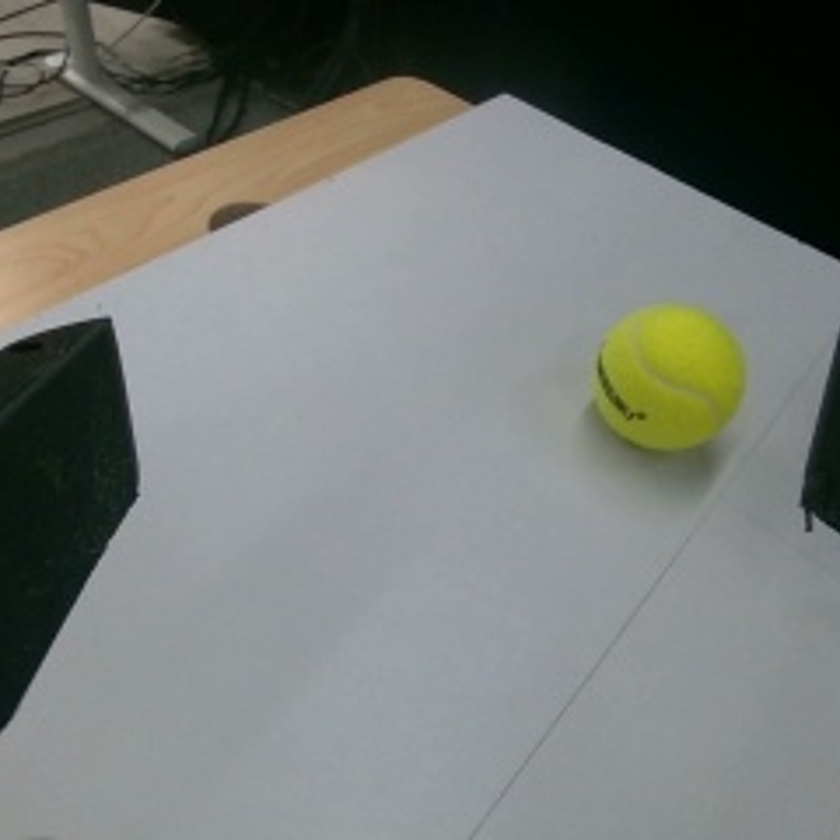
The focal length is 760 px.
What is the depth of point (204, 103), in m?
1.923
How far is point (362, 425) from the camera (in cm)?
35.1
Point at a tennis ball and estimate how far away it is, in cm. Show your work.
Position in the image: (666, 393)
Endpoints: (600, 378), (743, 378)
Size in the image = 743 - 600 = 143 px
Real size: about 6.1 cm
Distance from the camera = focal length * real size / size in the image = 760 * 6.1 / 143 = 32.4 cm
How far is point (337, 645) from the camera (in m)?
0.276
